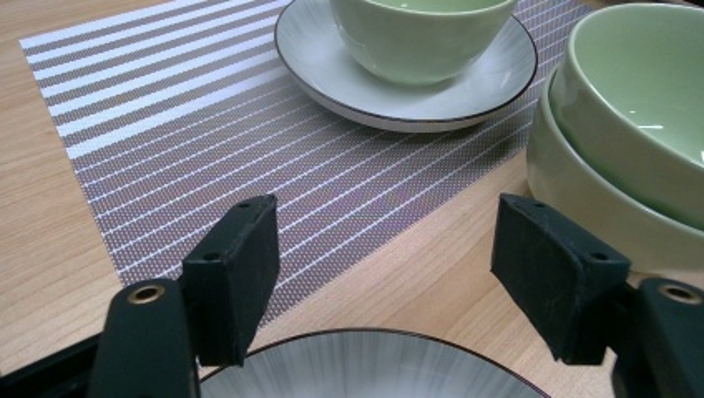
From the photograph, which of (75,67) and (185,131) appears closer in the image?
(185,131)

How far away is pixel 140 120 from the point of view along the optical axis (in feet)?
0.763

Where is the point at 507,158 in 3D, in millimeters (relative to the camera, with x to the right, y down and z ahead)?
(98, -27, 229)

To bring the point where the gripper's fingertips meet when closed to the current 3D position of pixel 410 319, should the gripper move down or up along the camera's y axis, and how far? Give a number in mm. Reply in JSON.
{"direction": "down", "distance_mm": 47}

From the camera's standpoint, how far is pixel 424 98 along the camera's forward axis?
24.8 cm

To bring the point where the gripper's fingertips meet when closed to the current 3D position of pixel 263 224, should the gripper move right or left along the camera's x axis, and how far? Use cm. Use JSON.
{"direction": "left", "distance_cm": 3.1}

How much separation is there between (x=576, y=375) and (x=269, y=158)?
0.622 feet

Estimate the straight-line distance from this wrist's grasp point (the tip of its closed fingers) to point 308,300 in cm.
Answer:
7.4

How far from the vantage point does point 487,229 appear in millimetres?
196

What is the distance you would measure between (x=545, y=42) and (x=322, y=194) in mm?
252

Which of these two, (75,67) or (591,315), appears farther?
(75,67)

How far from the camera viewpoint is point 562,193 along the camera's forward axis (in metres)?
0.157

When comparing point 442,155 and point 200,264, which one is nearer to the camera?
point 200,264

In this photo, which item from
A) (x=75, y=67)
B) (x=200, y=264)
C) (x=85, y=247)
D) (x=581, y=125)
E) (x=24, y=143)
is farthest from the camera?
(x=75, y=67)

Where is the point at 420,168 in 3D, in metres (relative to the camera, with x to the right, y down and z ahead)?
(0.041, -0.019, 0.220)

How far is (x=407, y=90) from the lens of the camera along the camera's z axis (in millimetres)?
251

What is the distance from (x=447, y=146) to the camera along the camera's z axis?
0.232m

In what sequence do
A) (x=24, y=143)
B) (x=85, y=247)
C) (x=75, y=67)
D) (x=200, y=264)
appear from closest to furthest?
(x=200, y=264)
(x=85, y=247)
(x=24, y=143)
(x=75, y=67)

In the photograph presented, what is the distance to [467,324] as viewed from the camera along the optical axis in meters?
0.166

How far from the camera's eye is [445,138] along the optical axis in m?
0.236

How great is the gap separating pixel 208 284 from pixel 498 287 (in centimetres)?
15.0

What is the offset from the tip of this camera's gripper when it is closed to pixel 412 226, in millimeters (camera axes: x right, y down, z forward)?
(23, 7, 82)

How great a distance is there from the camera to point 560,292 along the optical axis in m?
0.073

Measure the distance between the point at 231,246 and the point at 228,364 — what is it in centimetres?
2.4

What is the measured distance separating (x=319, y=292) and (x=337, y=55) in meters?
0.185

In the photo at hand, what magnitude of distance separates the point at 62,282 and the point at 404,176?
0.596 ft

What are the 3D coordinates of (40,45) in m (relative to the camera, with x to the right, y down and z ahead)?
(-0.239, -0.118, 0.274)
